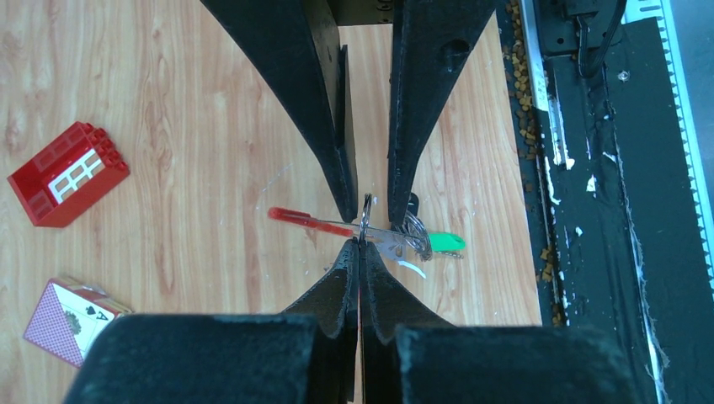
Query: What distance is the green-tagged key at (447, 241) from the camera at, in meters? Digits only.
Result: 0.332
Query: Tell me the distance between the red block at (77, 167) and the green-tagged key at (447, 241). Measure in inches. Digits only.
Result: 16.0
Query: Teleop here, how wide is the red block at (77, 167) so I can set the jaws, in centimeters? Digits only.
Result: 7.5
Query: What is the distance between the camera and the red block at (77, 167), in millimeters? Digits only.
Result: 401
